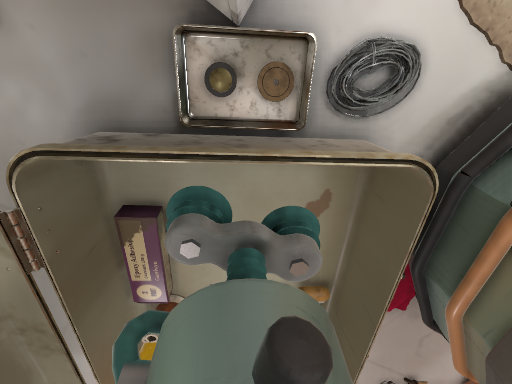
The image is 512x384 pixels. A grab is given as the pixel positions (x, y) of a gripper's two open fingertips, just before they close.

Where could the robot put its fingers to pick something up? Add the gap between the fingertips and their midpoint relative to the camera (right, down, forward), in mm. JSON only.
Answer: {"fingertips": [[199, 81], [242, 78]], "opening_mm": 55, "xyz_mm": [-45, -143, 326]}

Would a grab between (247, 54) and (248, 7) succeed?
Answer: Yes

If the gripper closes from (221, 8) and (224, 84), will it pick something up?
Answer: Yes

